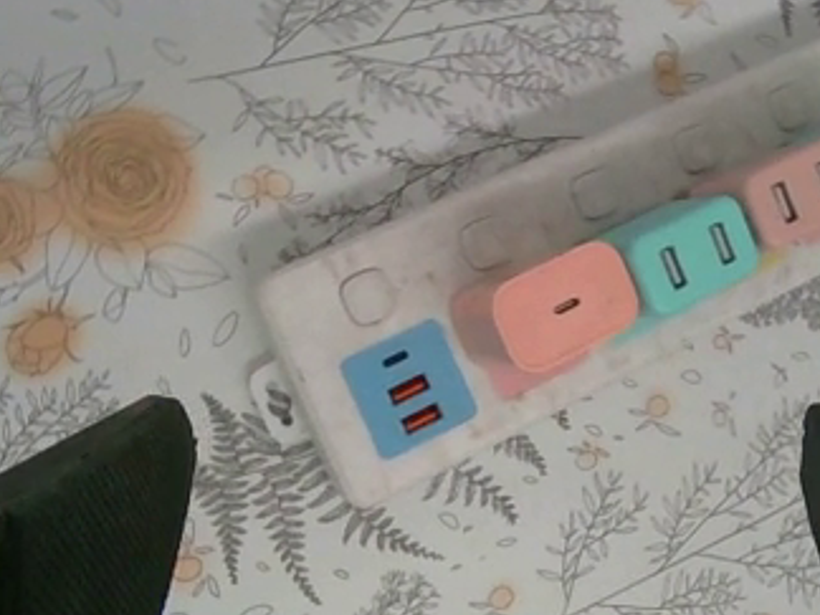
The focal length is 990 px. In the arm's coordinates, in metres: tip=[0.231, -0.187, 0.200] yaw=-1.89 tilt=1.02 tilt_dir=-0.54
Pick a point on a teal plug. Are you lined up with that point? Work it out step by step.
Teal plug: pixel (692, 249)
Spot straight below the gripper: (323, 412)
Gap right in the image: about 0.098 m
Gap up in the image: about 0.047 m
Image right, in the arm's axes = (cos(yaw), sin(yaw)) = (cos(-1.89), sin(-1.89)) = (-0.314, -0.949)
Image up, in the arm's axes = (-sin(yaw), cos(yaw)) = (0.949, -0.314)
Move = gap right * image right + gap up * image up = 0.098 * (-0.314, -0.949) + 0.047 * (0.949, -0.314) = (0.014, -0.108) m
Target = tip + move = (0.231, -0.187) + (0.014, -0.108) = (0.245, -0.295) m
Distance to move = sqrt(0.014^2 + (-0.108)^2) = 0.109 m
Lined up (within 0.02 m)? 0.109 >= 0.02, so no
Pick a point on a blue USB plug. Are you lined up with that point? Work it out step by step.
Blue USB plug: pixel (406, 403)
Spot straight below the gripper: (323, 412)
Gap right in the image: about 0.024 m
Gap up in the image: about 0.003 m
Image right, in the arm's axes = (cos(yaw), sin(yaw)) = (cos(-1.89), sin(-1.89)) = (-0.314, -0.949)
Image up, in the arm's axes = (-sin(yaw), cos(yaw)) = (0.949, -0.314)
Move = gap right * image right + gap up * image up = 0.024 * (-0.314, -0.949) + 0.003 * (0.949, -0.314) = (-0.005, -0.024) m
Target = tip + move = (0.231, -0.187) + (-0.005, -0.024) = (0.226, -0.211) m
Distance to move = sqrt((-0.005)^2 + (-0.024)^2) = 0.025 m
Lined up (within 0.02 m)? 0.025 >= 0.02, so no
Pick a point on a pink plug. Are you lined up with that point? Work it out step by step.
Pink plug: pixel (558, 307)
Spot straight below the gripper: (323, 412)
Gap right in the image: about 0.059 m
Gap up in the image: about 0.030 m
Image right, in the arm's axes = (cos(yaw), sin(yaw)) = (cos(-1.89), sin(-1.89)) = (-0.314, -0.949)
Image up, in the arm's axes = (-sin(yaw), cos(yaw)) = (0.949, -0.314)
Move = gap right * image right + gap up * image up = 0.059 * (-0.314, -0.949) + 0.030 * (0.949, -0.314) = (0.010, -0.065) m
Target = tip + move = (0.231, -0.187) + (0.010, -0.065) = (0.241, -0.252) m
Distance to move = sqrt(0.010^2 + (-0.065)^2) = 0.066 m
Lined up (within 0.02 m)? 0.066 >= 0.02, so no
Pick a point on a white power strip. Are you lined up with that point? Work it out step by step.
White power strip: pixel (699, 150)
Spot straight below the gripper: (323, 412)
Gap right in the image: about 0.126 m
Gap up in the image: about 0.089 m
Image right, in the arm's axes = (cos(yaw), sin(yaw)) = (cos(-1.89), sin(-1.89)) = (-0.314, -0.949)
Image up, in the arm's axes = (-sin(yaw), cos(yaw)) = (0.949, -0.314)
Move = gap right * image right + gap up * image up = 0.126 * (-0.314, -0.949) + 0.089 * (0.949, -0.314) = (0.045, -0.148) m
Target = tip + move = (0.231, -0.187) + (0.045, -0.148) = (0.276, -0.335) m
Distance to move = sqrt(0.045^2 + (-0.148)^2) = 0.155 m
Lined up (within 0.02 m)? 0.155 >= 0.02, so no
